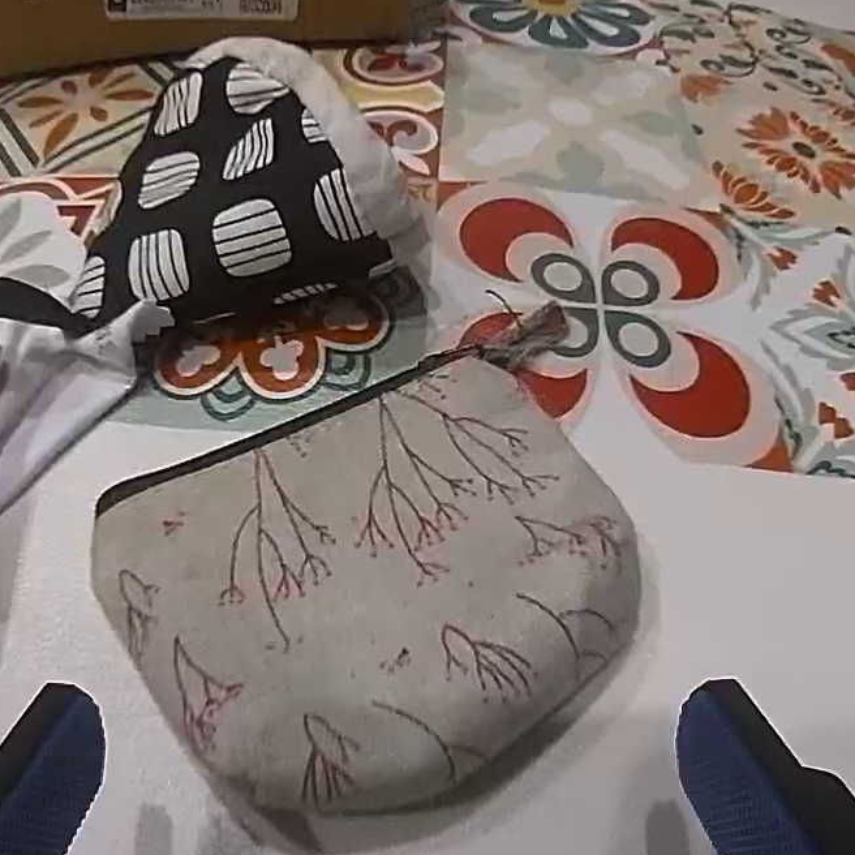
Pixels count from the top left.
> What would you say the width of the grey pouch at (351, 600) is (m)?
0.091 m.
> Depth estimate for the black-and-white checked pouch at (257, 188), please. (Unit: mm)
166 mm.
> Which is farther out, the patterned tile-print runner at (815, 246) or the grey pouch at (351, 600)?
The patterned tile-print runner.
